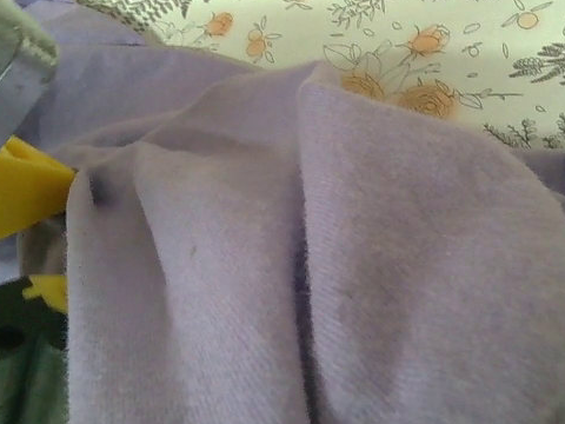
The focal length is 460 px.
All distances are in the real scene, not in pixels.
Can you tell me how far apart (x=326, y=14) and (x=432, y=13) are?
0.062m

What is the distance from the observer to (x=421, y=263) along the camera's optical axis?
9.0cm

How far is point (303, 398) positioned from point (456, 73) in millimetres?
199

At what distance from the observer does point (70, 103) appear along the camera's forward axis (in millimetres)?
302

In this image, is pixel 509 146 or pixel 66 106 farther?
pixel 66 106

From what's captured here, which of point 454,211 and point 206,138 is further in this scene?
point 206,138

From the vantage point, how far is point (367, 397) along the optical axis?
7.3 centimetres

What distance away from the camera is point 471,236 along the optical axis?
0.306ft

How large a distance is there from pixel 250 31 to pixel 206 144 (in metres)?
0.128

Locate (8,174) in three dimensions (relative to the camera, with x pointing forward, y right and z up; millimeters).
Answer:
(166, -98, 13)

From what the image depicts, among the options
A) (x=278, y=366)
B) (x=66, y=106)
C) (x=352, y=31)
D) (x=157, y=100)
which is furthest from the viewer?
(x=66, y=106)

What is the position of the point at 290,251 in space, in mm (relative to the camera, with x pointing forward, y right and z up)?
(98, 2, -8)

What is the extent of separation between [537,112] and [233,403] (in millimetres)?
194

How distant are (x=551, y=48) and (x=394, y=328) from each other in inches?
7.56

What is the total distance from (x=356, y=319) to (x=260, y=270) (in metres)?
0.022

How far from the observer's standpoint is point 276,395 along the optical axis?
73 millimetres

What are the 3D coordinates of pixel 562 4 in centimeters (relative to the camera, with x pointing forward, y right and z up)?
(21.1, 13.4, 10.0)

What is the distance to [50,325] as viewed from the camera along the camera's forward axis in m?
0.113

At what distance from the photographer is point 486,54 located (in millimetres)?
220

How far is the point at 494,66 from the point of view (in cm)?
21.7

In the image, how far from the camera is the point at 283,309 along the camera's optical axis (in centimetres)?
8.7

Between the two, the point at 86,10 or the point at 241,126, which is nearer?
the point at 241,126

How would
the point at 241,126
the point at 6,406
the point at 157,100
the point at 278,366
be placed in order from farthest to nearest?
the point at 157,100, the point at 241,126, the point at 6,406, the point at 278,366
